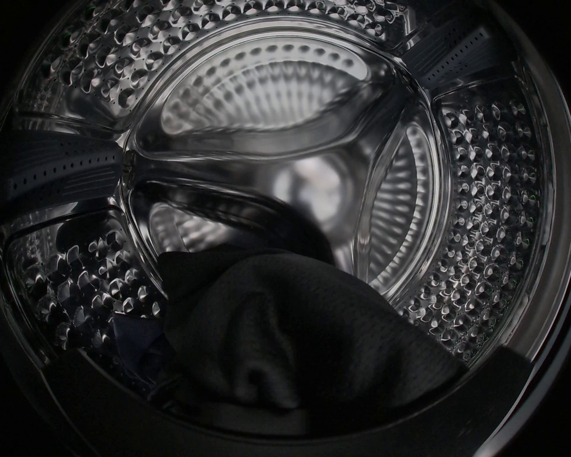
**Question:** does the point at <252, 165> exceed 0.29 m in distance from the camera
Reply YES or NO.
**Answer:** NO

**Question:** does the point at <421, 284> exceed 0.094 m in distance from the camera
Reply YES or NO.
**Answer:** YES

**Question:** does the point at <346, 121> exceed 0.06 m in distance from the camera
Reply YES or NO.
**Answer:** YES

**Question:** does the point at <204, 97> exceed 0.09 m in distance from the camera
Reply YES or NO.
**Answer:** YES

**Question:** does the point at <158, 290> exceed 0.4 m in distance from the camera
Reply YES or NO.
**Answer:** NO

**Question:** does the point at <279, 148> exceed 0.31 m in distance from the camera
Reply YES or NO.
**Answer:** NO

